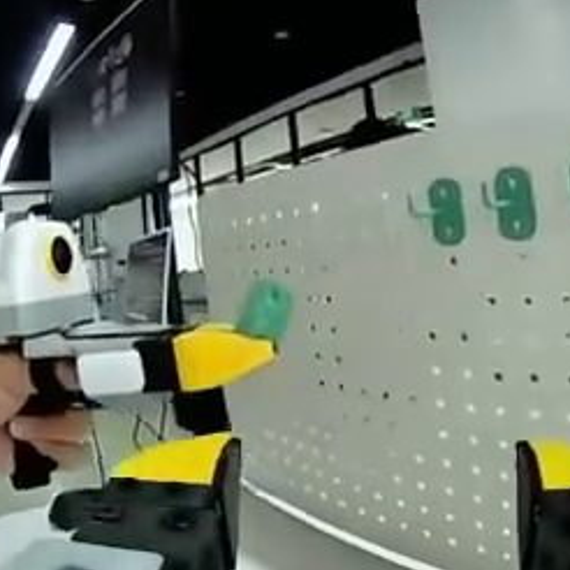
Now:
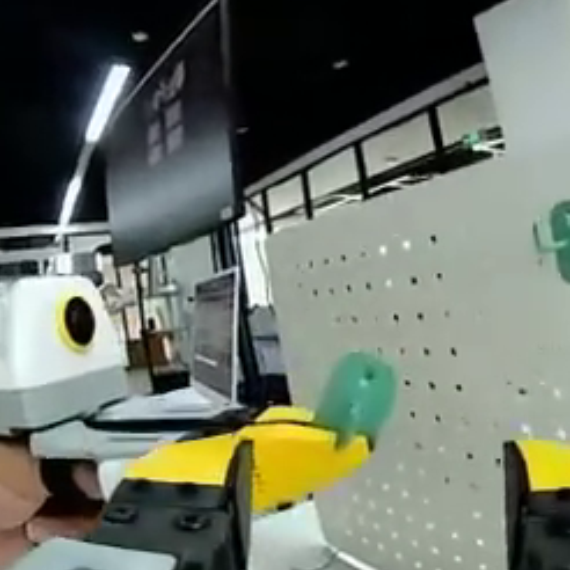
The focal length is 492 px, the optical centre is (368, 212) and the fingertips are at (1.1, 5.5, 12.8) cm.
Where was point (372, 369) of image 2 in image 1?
[277, 290]
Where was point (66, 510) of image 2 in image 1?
[45, 409]
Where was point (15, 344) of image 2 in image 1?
[14, 268]
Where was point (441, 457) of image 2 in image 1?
[361, 398]
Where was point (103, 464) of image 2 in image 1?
[81, 358]
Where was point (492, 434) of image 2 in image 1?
[408, 377]
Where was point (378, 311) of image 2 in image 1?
[306, 264]
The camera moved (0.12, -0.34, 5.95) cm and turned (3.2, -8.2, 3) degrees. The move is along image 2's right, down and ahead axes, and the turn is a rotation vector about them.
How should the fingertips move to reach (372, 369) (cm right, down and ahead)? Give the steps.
In image 1: (277, 290)
Lens distortion: too large to triangulate
Estimated depth ≈ 17.1 cm
Right of the camera ≈ 0.1 cm
Down from the camera ≈ 5.7 cm
From the fingertips = (right, down, depth) − fingertips = (0.1, 5.7, 17.1) − (1.1, 5.5, 12.8) = (-1.0, 0.2, 4.3) cm
Between the fingers? no
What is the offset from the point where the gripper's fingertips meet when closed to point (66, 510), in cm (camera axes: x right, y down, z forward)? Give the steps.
In image 1: (45, 409)
Lens distortion: too large to triangulate
Estimated depth ≈ 16.0 cm
Right of the camera ≈ -13.7 cm
Down from the camera ≈ 13.5 cm
From the fingertips = (right, down, depth) − fingertips = (-13.7, 13.5, 16.0) − (1.1, 5.5, 12.8) = (-14.8, 8.0, 3.2) cm
Between the fingers? no
